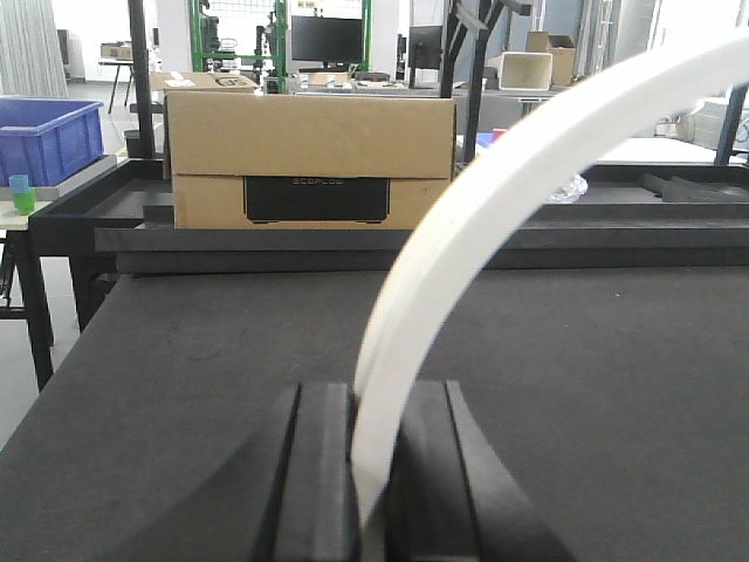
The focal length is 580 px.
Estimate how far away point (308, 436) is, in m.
0.09
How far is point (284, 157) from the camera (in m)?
0.93
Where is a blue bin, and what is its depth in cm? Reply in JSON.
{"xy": [50, 137], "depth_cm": 145.6}
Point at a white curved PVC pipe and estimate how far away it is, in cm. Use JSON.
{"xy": [493, 198], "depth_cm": 8.0}
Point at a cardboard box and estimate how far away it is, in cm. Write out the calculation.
Location: (272, 163)
Endpoints: (171, 159), (452, 164)
Apparent size = sqrt((452 - 171)**2 + (164 - 159)**2) = 281 px
Real size ~ 45.3 cm
Distance = focal length * real size / apparent size = 580 * 45.3 / 281 = 93.5 cm
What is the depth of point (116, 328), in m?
0.79
